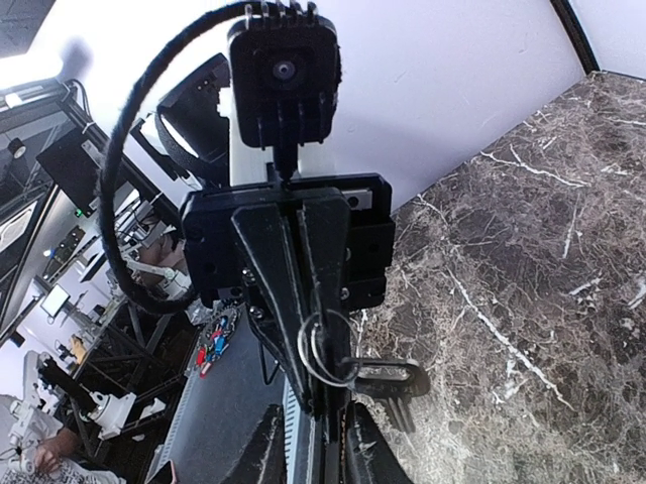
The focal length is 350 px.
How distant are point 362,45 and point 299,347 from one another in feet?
2.169

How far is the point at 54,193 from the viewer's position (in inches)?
150.56

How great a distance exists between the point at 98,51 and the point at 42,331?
3.539m

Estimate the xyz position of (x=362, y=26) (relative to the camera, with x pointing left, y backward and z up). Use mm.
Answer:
(-97, -582, 423)

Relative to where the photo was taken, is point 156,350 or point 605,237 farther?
point 156,350

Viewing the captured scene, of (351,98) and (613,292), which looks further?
(351,98)

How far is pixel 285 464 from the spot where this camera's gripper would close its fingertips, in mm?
28

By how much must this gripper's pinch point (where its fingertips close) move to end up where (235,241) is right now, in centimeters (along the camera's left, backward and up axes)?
(3.1, -4.2, 5.3)

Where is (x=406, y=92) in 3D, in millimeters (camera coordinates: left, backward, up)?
(-189, -641, 306)

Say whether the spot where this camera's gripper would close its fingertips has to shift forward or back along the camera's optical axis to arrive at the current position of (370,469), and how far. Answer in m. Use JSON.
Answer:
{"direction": "back", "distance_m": 0.033}

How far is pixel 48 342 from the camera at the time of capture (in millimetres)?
2878

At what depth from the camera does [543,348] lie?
28.5 centimetres

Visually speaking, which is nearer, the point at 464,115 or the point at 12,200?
the point at 464,115

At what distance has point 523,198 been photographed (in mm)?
458

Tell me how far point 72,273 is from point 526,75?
4.092 m

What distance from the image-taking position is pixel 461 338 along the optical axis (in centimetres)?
37.3

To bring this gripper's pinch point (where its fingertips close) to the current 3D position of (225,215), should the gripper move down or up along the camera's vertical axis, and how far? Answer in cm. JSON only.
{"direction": "up", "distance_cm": 6.4}

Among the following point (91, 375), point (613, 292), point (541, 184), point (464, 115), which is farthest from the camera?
point (91, 375)

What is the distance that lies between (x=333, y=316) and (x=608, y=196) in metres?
0.444

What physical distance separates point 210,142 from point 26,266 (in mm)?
6240

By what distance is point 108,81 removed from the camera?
2.108ft

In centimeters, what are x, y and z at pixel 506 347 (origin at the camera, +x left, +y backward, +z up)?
(-20.6, -31.9, -11.2)

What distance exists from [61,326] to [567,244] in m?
3.956

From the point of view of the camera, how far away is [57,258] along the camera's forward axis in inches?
153.62

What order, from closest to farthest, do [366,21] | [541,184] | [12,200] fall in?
[541,184] < [366,21] < [12,200]

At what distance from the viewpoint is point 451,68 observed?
1.992 ft

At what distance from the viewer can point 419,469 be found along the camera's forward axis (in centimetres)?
28.4
